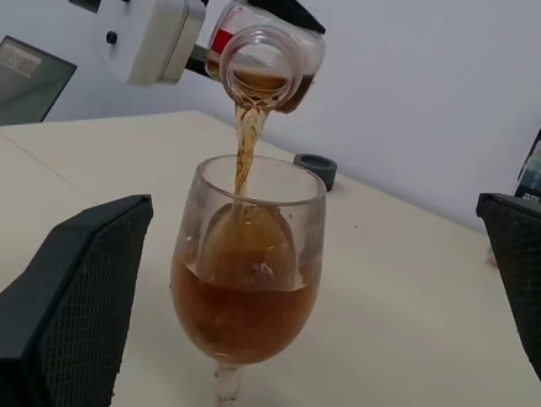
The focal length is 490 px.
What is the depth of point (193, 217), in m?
0.219
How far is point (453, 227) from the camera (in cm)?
66.9
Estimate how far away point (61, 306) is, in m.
0.063
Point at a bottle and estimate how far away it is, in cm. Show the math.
Position in the image: (266, 59)
Endpoints: (212, 34), (310, 86)
Size in the image = √((310 - 212)² + (86 - 34)²) = 111 px
Real size ≈ 5.6 cm
Depth = focal length × real size / size in the image = 490 × 5.6 / 111 = 24.7 cm
